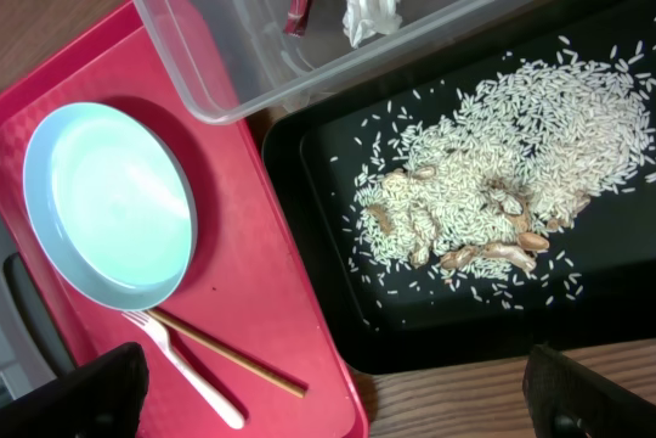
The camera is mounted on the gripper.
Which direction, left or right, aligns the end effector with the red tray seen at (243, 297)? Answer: left
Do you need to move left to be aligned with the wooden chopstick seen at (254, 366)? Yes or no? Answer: yes
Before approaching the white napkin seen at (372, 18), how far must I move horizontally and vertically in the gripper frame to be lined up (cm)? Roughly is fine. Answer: right by 2 cm, up by 8 cm
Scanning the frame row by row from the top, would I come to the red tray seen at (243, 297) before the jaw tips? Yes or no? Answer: yes
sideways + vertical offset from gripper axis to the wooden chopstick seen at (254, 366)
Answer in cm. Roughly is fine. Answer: left by 7 cm, down by 20 cm
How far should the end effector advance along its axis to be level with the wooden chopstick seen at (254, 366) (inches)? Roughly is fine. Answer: 8 in
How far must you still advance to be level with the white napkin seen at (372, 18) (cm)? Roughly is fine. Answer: 18 cm
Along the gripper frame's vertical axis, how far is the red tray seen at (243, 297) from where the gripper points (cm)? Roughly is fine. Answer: down by 13 cm
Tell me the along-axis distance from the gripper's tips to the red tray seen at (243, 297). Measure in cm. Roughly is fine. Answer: 21 cm
